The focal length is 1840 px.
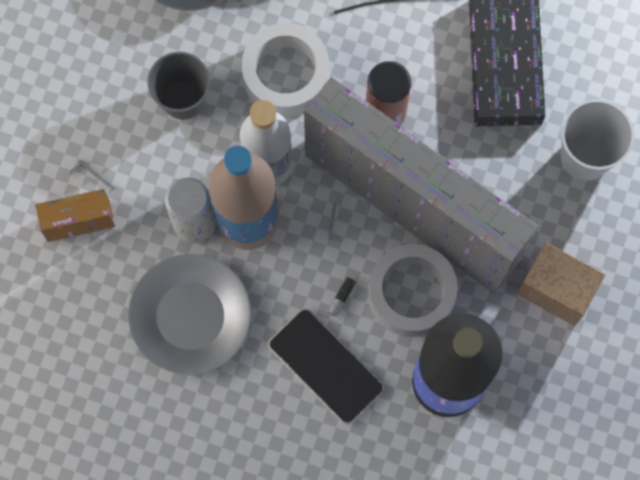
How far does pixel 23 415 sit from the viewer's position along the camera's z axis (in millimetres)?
2238

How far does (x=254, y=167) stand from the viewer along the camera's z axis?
6.773ft

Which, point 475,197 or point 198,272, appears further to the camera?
point 198,272

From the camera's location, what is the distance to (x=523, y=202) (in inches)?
90.39

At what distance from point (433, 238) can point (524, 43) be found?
0.916ft

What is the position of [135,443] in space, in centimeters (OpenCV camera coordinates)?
(-22.4, 24.7, 223.1)

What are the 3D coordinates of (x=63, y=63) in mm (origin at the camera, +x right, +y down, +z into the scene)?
(-326, -224, 2333)

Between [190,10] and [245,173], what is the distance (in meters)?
0.376

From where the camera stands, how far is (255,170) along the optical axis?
81.24 inches

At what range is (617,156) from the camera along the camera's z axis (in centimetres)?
225.0

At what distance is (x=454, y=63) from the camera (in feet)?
7.658

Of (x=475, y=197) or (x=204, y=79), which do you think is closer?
(x=475, y=197)

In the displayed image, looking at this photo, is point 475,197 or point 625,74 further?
point 625,74

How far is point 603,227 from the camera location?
7.511 feet

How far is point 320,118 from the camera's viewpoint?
2108mm

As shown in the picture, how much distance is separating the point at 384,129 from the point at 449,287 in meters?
0.234

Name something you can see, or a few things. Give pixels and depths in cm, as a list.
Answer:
- bottle (244,199): 207.5 cm

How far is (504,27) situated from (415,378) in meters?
0.464
